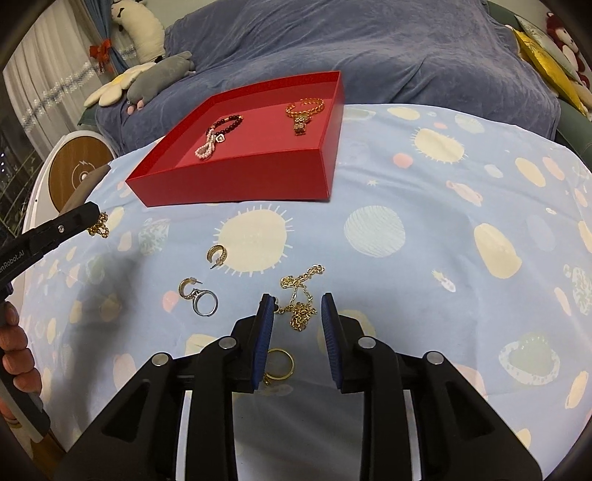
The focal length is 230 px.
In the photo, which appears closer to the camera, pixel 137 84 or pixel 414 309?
pixel 414 309

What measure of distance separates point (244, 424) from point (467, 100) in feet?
2.926

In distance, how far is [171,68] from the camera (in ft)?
2.679

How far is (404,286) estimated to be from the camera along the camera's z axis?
132mm

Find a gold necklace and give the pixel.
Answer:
(302, 300)

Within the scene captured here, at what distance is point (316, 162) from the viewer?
153 millimetres

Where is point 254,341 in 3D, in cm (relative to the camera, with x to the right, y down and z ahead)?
(-1.6, 4.0, 8.2)

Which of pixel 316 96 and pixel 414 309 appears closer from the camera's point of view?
pixel 414 309

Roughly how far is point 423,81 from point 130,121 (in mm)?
1292

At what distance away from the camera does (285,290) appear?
14.8 cm

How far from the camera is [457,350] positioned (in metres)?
0.098

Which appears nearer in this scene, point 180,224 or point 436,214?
point 436,214

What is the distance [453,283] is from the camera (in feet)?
0.402

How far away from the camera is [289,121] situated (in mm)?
288

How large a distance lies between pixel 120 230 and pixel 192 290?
177 millimetres

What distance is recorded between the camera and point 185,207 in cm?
22.5

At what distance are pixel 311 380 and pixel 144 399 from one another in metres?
0.090

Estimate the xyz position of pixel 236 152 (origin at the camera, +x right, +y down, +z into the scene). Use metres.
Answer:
(-0.075, -0.111, 0.268)
